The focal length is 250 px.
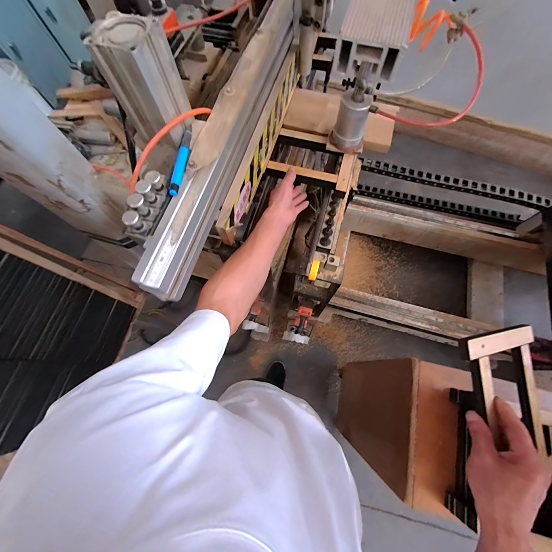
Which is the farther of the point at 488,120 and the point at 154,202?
the point at 488,120

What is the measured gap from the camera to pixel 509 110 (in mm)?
1776

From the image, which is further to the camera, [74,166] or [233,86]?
[74,166]

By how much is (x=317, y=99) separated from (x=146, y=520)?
0.893m

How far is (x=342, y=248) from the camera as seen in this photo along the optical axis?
157.7cm

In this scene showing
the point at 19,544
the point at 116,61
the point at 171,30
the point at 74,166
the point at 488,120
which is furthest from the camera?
the point at 488,120

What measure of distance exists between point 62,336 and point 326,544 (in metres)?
0.692

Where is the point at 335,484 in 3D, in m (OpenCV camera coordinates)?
(0.070, 0.244, 0.293)

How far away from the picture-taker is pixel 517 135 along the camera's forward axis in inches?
75.02

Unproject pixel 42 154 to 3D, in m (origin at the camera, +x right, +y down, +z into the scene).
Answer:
(-0.619, -0.322, 0.669)

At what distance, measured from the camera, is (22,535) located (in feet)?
0.471

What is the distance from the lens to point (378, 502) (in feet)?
4.020

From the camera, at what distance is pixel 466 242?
152.5cm

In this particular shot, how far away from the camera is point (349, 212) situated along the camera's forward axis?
152.5 cm

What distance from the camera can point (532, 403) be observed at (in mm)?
394

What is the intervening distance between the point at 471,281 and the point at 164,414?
1.927m

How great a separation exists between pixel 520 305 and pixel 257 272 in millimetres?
1800

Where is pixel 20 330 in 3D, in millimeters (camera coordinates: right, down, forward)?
(-515, 110, 508)

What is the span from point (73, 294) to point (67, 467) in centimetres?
57.5

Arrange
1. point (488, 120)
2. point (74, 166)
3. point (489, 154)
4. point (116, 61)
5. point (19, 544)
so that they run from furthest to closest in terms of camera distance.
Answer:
1. point (489, 154)
2. point (488, 120)
3. point (74, 166)
4. point (116, 61)
5. point (19, 544)

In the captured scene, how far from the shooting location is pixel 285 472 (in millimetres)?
236

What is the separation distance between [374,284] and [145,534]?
1.657m

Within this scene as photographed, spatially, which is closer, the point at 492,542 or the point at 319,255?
the point at 492,542
